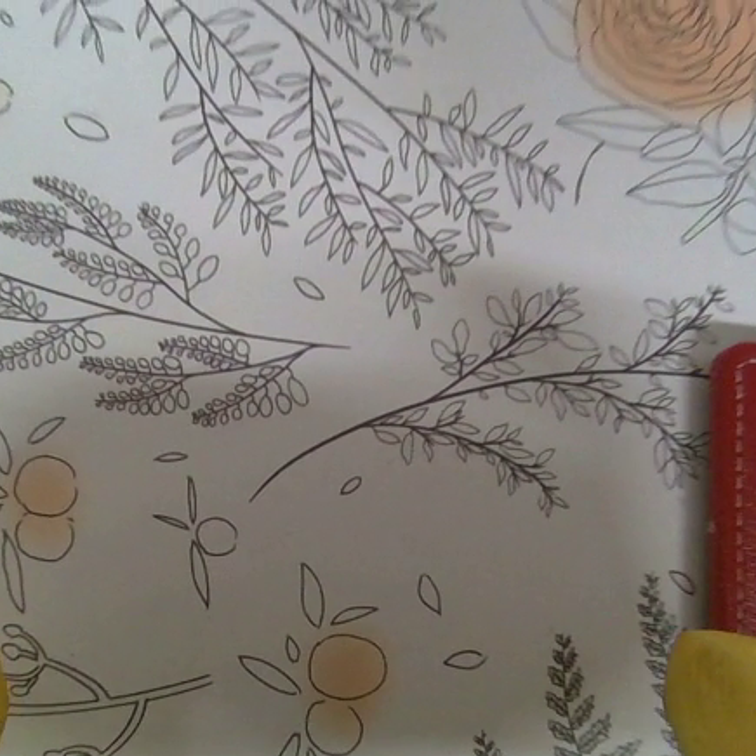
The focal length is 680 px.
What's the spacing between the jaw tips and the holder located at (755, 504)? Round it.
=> roughly 7 cm
